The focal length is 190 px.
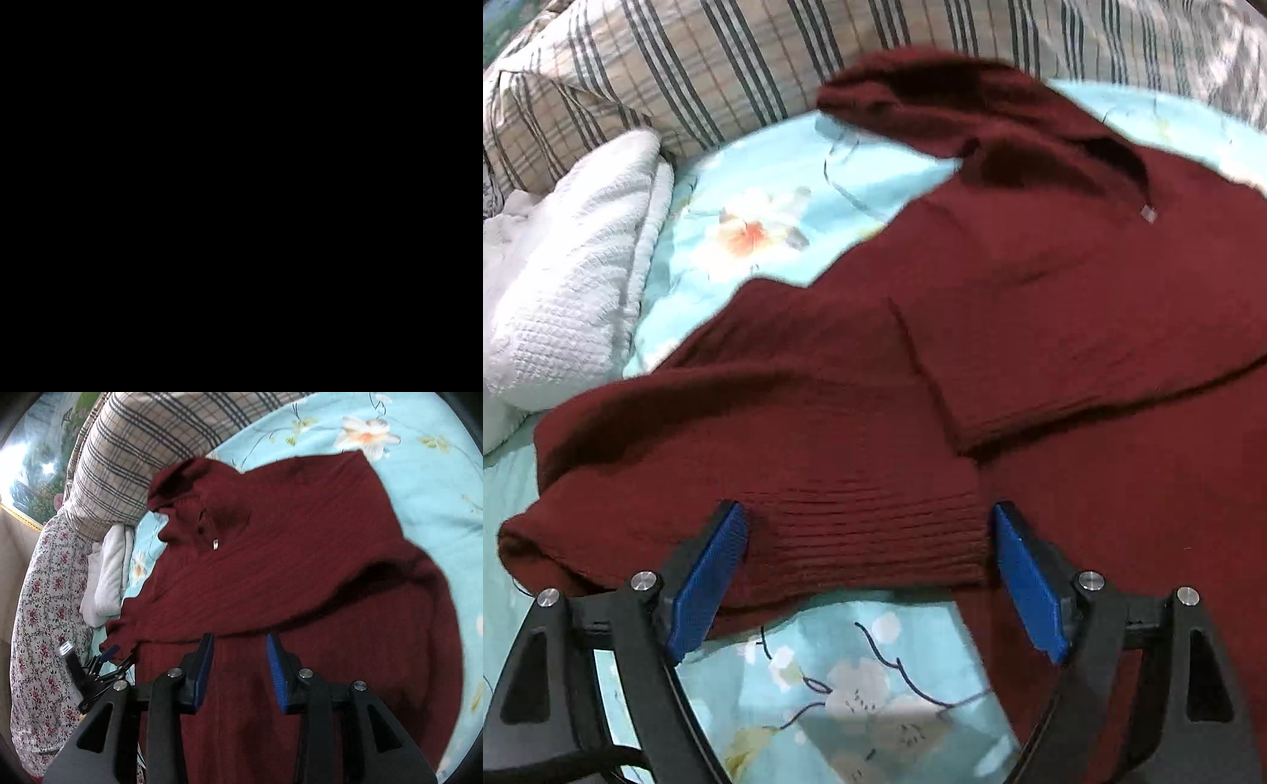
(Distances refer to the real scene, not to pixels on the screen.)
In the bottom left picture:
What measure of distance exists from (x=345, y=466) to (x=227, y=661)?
0.861 ft

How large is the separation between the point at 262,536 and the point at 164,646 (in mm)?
217

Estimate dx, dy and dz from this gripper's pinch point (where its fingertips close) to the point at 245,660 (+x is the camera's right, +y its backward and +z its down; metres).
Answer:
(0.004, -0.043, 0.031)

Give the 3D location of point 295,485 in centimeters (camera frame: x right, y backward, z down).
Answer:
(7.3, -20.5, -13.8)

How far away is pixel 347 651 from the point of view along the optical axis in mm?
115

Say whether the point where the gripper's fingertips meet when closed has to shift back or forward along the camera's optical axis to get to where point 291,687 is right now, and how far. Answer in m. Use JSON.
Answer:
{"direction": "back", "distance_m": 0.054}

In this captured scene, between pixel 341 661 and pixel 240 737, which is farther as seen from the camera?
pixel 240 737

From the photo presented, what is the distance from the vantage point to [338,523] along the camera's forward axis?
151 mm

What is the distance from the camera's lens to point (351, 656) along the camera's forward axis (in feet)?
0.36

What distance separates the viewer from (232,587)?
0.715 ft

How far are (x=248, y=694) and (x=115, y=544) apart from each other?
0.61 metres

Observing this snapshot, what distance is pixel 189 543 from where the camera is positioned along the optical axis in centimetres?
30.1

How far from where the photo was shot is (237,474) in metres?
0.27

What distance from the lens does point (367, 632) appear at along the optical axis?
4.23 inches

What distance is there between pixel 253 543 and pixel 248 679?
0.15 metres

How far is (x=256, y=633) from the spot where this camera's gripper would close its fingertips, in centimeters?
5.0

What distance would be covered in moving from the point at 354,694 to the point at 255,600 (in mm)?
135

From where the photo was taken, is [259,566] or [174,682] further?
[259,566]

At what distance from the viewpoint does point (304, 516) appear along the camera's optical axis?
0.18 metres

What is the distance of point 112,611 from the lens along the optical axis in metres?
0.47

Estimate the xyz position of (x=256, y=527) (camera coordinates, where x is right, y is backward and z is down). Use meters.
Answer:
(0.022, -0.227, -0.082)

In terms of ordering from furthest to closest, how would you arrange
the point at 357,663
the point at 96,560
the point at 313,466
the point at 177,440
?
the point at 96,560 → the point at 177,440 → the point at 313,466 → the point at 357,663

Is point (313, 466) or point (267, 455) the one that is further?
point (267, 455)

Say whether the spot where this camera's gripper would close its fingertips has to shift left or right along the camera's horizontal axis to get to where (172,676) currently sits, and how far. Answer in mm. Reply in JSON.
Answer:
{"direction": "left", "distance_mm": 32}

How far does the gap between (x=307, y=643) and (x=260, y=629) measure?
50mm

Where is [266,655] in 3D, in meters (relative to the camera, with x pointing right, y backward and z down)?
(0.025, -0.162, 0.059)

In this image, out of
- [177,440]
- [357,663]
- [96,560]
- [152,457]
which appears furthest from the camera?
[96,560]
